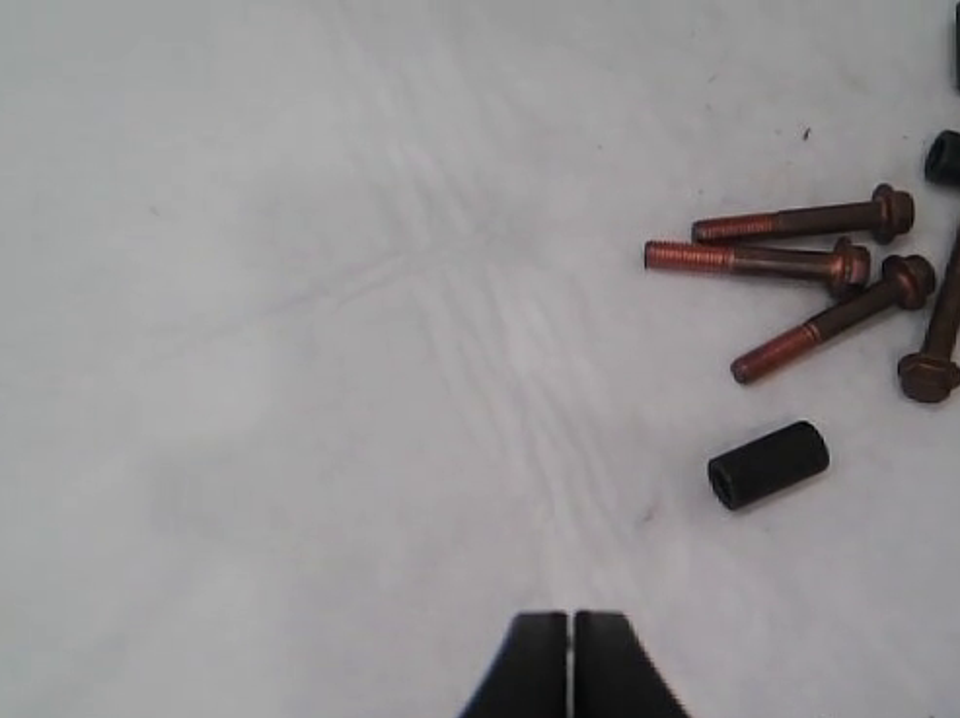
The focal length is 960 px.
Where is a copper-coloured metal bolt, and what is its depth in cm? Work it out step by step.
Location: (844, 269)
Opposite edges: (647, 266), (869, 266)
Apparent size = 869 - 647 = 222 px
Actual size ≈ 7.1 cm
Distance = focal length × actual size / apparent size = 960 × 7.1 / 222 = 30.7 cm
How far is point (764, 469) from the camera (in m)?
0.288
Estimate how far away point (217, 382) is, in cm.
29.0
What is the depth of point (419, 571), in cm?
28.1
